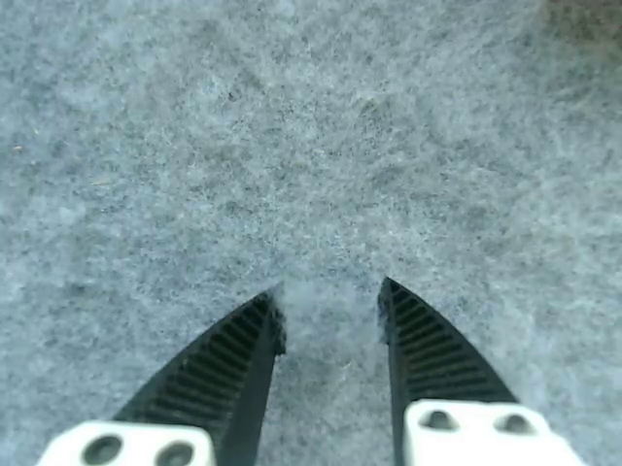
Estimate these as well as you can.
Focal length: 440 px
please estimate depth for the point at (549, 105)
Depth: 13.0 centimeters.
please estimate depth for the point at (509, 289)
Depth: 12.8 centimeters.
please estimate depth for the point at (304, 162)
Depth: 13.3 centimeters.
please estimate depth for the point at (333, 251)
Depth: 13.2 centimeters.
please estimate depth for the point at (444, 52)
Depth: 13.2 centimeters.
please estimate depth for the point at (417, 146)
Depth: 13.1 centimeters.
